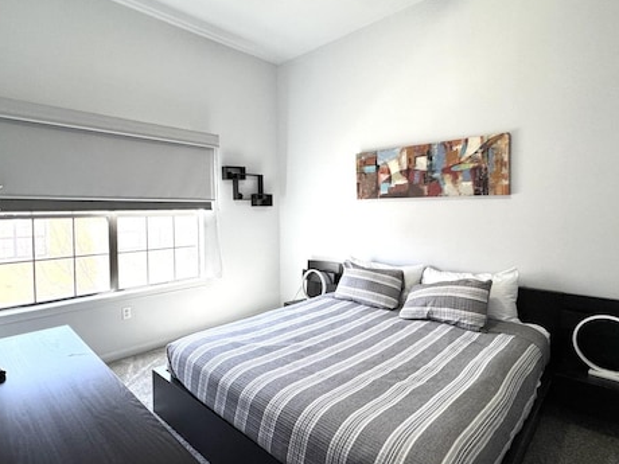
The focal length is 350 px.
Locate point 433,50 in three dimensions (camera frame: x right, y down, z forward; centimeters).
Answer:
(105, -153, 288)

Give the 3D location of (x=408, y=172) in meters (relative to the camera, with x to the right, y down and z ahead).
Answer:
(0.88, -0.53, 3.07)

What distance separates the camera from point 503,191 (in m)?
2.57

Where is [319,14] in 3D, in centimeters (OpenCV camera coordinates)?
(10, -197, 310)

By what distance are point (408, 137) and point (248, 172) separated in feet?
5.81

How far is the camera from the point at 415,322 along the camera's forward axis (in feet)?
8.05

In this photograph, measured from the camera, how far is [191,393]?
1960mm

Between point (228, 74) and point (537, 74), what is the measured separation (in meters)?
2.78

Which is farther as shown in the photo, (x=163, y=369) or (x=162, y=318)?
(x=162, y=318)

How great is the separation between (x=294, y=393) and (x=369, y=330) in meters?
0.89

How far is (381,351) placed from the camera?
1.98m

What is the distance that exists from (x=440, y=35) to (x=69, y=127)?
9.82 ft

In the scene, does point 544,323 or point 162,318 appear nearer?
point 544,323

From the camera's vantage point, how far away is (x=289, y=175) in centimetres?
410

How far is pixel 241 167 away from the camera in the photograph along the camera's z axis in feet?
12.3

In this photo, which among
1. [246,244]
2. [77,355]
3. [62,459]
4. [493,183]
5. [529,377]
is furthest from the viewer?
[246,244]

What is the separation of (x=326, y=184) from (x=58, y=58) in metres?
2.46

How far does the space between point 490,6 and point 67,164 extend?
11.1 feet

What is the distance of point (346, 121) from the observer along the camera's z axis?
3533 mm

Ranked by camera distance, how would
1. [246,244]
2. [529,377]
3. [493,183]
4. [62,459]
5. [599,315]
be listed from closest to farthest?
[62,459]
[529,377]
[599,315]
[493,183]
[246,244]

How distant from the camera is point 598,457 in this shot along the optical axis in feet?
6.12

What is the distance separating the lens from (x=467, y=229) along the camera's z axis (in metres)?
2.80

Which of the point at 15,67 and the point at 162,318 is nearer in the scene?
the point at 15,67
